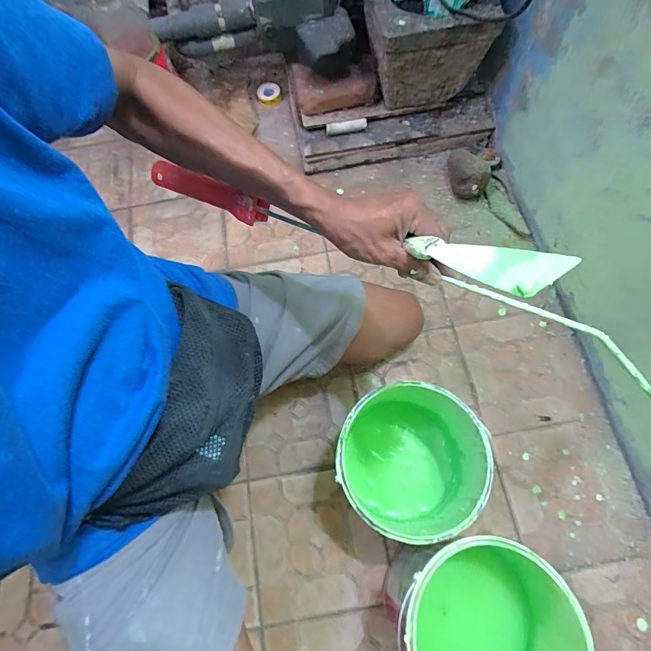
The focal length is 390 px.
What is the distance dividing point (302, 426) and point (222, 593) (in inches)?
11.41

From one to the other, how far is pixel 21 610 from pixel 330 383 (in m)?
0.575

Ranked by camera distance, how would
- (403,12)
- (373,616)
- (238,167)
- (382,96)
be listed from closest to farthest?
(238,167), (373,616), (403,12), (382,96)

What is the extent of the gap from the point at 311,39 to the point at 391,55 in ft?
0.555

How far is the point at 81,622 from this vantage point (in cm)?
34.7

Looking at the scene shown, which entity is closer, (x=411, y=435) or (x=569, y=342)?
(x=411, y=435)

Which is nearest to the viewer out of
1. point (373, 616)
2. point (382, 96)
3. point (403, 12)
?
point (373, 616)

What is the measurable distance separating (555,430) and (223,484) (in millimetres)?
543

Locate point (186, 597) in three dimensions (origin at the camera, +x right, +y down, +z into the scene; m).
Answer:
(-0.134, 0.262, 0.372)

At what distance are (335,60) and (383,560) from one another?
2.903 feet

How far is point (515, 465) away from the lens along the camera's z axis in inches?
24.50

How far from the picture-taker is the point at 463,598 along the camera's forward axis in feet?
1.674

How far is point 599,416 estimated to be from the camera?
639 mm

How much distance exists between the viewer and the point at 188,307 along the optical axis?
0.366m

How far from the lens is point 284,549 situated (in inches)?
23.42

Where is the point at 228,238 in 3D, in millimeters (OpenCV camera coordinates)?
(-202, -180, 801)

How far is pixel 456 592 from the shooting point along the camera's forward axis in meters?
0.513

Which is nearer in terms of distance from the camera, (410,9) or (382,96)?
(410,9)

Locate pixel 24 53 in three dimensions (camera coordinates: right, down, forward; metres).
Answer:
(-0.181, -0.164, 0.232)

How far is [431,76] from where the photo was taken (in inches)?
28.78

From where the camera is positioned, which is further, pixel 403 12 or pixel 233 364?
pixel 403 12

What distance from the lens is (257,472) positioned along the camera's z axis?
63.9cm

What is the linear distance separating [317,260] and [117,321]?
1.697 ft
